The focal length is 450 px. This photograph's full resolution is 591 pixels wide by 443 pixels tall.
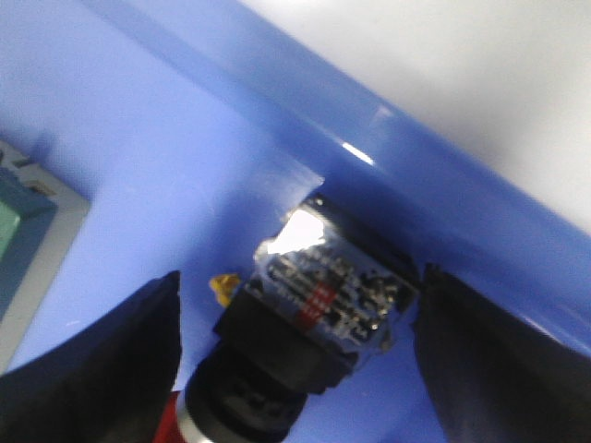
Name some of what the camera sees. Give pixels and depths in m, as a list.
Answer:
- blue tray (405, 211): 0.109 m
- button (309, 313): 0.103 m

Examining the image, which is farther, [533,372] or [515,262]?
[515,262]

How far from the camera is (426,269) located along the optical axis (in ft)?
0.382

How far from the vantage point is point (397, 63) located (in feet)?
0.407

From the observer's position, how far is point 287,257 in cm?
10.3

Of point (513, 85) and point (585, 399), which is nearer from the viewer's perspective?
point (585, 399)

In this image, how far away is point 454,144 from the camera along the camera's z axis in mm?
123

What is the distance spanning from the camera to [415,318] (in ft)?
0.421

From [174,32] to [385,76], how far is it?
5.6 centimetres

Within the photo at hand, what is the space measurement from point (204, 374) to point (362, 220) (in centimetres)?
5.7

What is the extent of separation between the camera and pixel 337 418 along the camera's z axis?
0.138 metres

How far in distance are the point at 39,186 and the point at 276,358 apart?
86 mm

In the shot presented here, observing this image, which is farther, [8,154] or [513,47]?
[8,154]

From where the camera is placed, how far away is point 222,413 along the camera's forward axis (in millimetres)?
110

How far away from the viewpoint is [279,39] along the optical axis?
98mm

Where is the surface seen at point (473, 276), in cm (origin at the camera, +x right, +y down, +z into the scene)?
(4.6, 2.0, 11.9)

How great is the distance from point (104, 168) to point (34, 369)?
0.082m

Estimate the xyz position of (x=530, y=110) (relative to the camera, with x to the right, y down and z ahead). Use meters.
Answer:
(0.061, -0.024, 0.119)
